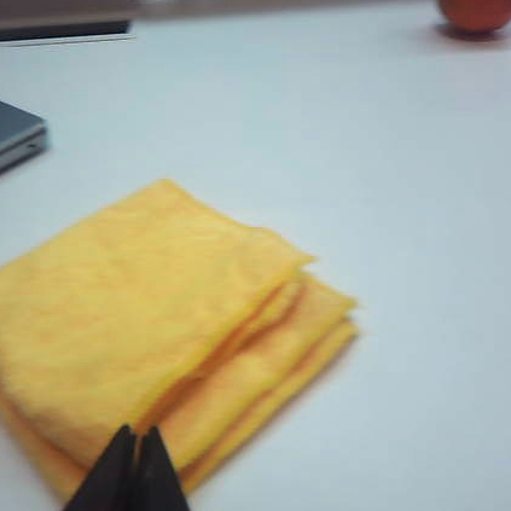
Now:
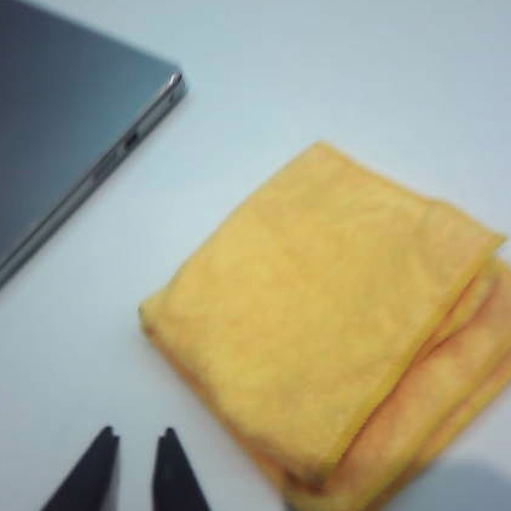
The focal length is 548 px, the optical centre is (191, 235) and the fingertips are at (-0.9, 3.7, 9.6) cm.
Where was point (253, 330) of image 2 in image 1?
[62, 319]
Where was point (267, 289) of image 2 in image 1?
[87, 288]
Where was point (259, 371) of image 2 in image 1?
[59, 354]
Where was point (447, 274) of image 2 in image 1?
[260, 277]
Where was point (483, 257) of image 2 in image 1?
[293, 267]
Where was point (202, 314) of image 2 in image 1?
[10, 303]
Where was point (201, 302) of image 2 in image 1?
[12, 294]
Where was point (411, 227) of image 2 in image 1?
[234, 244]
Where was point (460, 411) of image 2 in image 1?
[265, 401]
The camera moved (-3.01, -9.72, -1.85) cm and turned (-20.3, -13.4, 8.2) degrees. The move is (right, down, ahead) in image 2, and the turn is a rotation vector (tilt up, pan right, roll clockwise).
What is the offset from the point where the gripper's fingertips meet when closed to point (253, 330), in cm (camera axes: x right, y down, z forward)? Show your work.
Match in image 1: (62, 319)
Lens distortion: small
Without the rotation = (62, 319) rotated by (20.3, 13.4, -8.2) degrees = (192, 131)
Disparity in y = 131 - 330 = -199 px
Pixels from centre = 131 - 235 = -104 px
Depth = (focal length * move down - pixels from centre * move ahead) / disparity = (548 * (-9.72) - (-104) * (-1.85)) / (-199) = (-5326.56 - 192.4) / (-199) = -5518.96 / (-199) = 27.7 cm
Right of the camera = (x - centre x) * depth / focal length = (253 - 191) * 27.7 / 548 = 3.1 cm
Down from the camera = (y - centre y) * depth / focal length = (330 - 235) * 27.7 / 548 = 4.8 cm
From the fingertips = (right, down, depth) - fingertips = (3.1, 4.8, 27.7) - (-0.9, 3.7, 9.6) = (4.0, 1.1, 18.1) cm
If I closed now, would that point be between the fingertips? no
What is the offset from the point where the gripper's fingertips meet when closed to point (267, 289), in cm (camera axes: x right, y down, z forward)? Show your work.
Match in image 1: (87, 288)
Lens distortion: small
Without the rotation = (87, 288) rotated by (20.3, 13.4, -8.2) degrees = (211, 96)
Disparity in y = 96 - 289 = -193 px
Pixels from centre = 96 - 235 = -139 px
Depth = (focal length * move down - pixels from centre * move ahead) / disparity = (548 * (-9.72) - (-139) * (-1.85)) / (-193) = (-5326.56 - 257.15) / (-193) = -5583.71 / (-193) = 28.9 cm
Right of the camera = (x - centre x) * depth / focal length = (267 - 191) * 28.9 / 548 = 4.0 cm
Down from the camera = (y - centre y) * depth / focal length = (289 - 235) * 28.9 / 548 = 2.8 cm
From the fingertips = (right, down, depth) - fingertips = (4.0, 2.8, 28.9) - (-0.9, 3.7, 9.6) = (4.9, -0.9, 19.3) cm
If I closed now, would that point be between the fingertips? no
